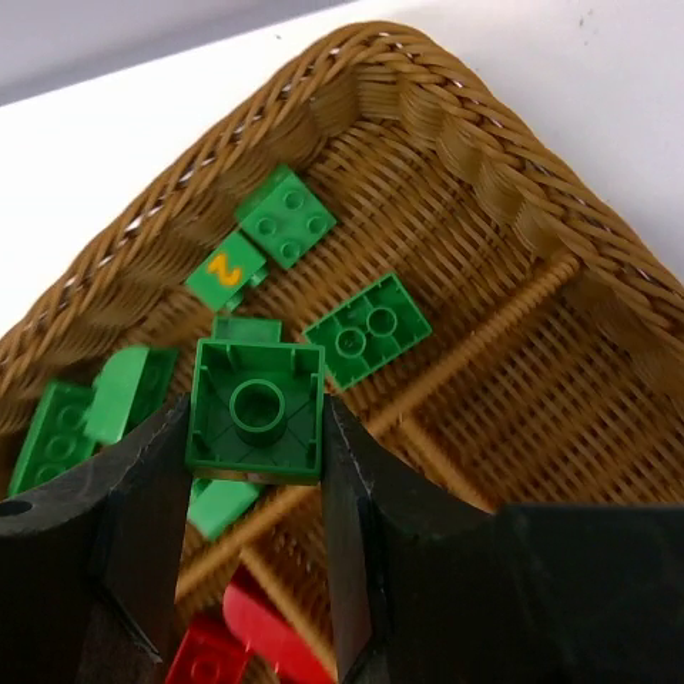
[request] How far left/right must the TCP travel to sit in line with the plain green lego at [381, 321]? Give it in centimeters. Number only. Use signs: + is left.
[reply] -5.0
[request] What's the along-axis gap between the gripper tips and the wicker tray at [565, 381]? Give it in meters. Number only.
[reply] 0.065
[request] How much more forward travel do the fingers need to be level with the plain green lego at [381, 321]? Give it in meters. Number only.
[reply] 0.082
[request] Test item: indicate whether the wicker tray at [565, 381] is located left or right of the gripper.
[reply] right
